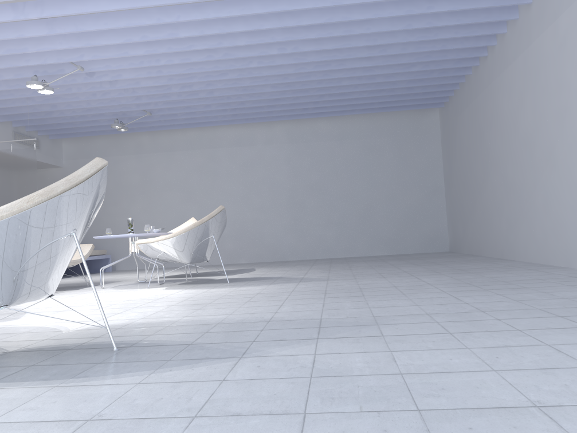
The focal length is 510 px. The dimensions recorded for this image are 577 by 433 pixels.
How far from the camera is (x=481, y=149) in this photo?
6.65 m

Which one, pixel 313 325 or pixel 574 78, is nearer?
pixel 313 325

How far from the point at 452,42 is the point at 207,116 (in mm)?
4262

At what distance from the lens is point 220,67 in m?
6.06

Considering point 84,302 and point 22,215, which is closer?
point 22,215

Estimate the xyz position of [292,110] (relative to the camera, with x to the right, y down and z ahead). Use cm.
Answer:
(7, -177, 844)

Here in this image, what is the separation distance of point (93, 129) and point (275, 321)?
7.39 m

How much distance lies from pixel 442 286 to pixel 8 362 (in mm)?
2669

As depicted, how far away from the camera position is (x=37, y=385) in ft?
4.99

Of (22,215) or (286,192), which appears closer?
(22,215)

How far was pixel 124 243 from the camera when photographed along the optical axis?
31.0 feet

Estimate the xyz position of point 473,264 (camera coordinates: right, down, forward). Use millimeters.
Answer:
(1947, 509, 5345)

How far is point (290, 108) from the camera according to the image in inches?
319

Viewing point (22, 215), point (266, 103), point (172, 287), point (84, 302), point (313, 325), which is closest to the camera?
point (22, 215)

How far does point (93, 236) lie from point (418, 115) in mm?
6371

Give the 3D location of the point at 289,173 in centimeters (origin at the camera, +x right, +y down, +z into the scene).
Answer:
(2, -77, 922)

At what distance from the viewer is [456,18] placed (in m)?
5.14

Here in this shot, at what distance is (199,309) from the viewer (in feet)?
10.0

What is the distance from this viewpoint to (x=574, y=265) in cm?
424

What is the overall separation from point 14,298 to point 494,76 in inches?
223

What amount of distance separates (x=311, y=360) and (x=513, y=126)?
4681 millimetres

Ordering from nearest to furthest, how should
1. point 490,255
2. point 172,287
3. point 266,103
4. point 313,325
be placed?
point 313,325
point 172,287
point 490,255
point 266,103

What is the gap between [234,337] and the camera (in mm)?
2098
